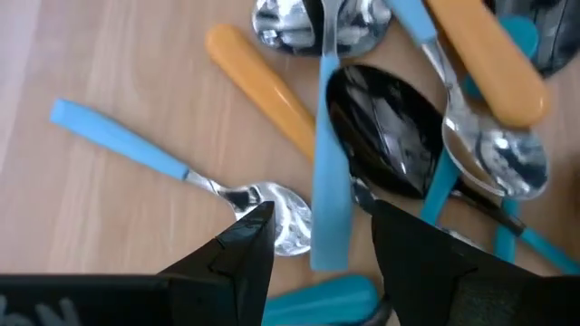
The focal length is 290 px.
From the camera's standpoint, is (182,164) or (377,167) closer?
(377,167)

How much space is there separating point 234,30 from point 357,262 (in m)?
0.126

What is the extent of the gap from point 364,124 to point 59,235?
0.170 meters

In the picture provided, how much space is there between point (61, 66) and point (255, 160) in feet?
0.443

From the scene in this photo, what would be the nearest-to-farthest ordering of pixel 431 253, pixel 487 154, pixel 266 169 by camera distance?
pixel 431 253, pixel 487 154, pixel 266 169

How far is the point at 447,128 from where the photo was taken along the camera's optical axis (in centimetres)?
11.3

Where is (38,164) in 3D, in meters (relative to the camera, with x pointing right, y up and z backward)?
(-0.145, 0.001, -0.166)

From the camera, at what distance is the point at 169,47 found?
160 millimetres

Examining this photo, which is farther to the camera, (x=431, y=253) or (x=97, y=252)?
(x=97, y=252)

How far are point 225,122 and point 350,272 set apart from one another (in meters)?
0.092

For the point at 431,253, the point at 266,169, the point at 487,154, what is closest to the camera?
the point at 431,253

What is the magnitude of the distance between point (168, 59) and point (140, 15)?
3.4cm

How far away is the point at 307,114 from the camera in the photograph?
0.135m

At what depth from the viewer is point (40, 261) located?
0.158m

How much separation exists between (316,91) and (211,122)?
55mm

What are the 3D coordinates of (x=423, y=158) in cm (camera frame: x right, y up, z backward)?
(5.1, 0.3, -11.4)

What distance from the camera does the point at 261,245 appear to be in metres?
0.080

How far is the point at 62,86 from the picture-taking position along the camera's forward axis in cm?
17.0

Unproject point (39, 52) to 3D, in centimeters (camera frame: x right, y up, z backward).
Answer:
(-15.4, 6.9, -17.7)

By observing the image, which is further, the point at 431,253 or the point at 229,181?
the point at 229,181

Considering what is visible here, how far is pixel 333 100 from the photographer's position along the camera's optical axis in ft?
0.367

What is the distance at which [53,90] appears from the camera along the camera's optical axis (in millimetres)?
171

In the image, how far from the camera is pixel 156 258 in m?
0.146
